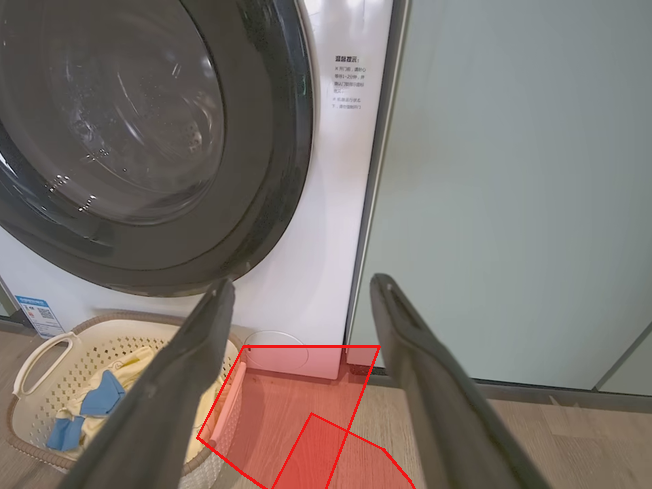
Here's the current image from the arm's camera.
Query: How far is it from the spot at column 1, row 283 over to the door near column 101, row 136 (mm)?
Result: 414
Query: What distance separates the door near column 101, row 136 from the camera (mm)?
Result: 386
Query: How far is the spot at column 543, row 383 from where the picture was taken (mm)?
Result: 558
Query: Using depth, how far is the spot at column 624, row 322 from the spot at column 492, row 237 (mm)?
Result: 254
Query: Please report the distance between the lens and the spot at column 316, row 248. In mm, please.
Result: 427
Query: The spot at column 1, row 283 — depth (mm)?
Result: 553
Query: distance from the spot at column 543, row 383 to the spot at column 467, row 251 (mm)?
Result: 319
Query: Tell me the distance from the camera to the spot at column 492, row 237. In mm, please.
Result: 404
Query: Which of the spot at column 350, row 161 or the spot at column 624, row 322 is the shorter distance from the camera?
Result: spot at column 350, row 161
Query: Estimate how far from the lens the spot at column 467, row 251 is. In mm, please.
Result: 417
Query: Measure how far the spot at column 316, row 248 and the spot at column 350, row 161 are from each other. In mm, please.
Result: 123
